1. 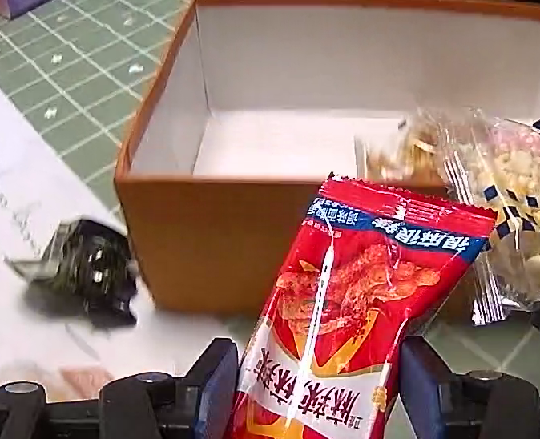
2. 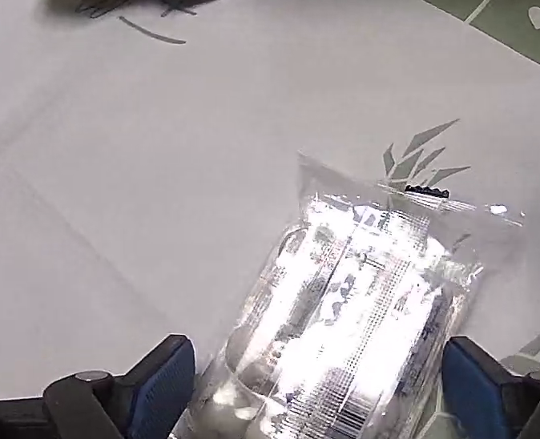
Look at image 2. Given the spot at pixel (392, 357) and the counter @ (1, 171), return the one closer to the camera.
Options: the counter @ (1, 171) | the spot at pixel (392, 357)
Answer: the spot at pixel (392, 357)
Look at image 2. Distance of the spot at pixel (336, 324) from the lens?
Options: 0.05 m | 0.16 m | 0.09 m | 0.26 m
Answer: 0.16 m
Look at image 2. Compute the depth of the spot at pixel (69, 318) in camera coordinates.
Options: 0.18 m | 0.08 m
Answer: 0.18 m
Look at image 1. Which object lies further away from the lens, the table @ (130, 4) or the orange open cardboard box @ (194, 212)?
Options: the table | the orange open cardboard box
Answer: the table
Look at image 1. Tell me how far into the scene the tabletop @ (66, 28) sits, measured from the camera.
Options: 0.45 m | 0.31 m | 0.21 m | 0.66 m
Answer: 0.66 m
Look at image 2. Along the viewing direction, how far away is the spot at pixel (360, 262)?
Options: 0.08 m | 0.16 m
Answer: 0.16 m
